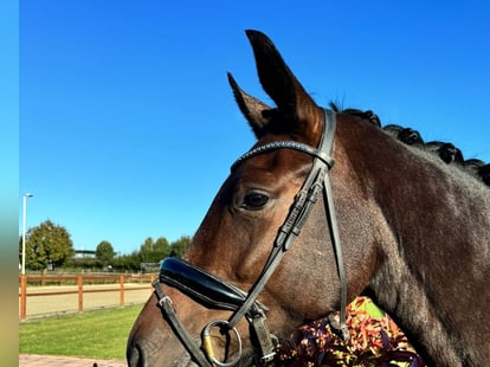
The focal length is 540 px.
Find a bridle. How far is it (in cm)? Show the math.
Location: (233, 294)
Edges: (193, 358), (335, 114)
Size in the image = sqrt((335 - 193)^2 + (358 - 114)^2) = 282 px
Real size ≈ 60.0 cm
Depth = focal length * real size / size in the image = 540 * 60.0 / 282 = 114.9 cm
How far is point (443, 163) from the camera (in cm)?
118.4
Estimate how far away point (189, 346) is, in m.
1.134
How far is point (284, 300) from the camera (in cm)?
116.2
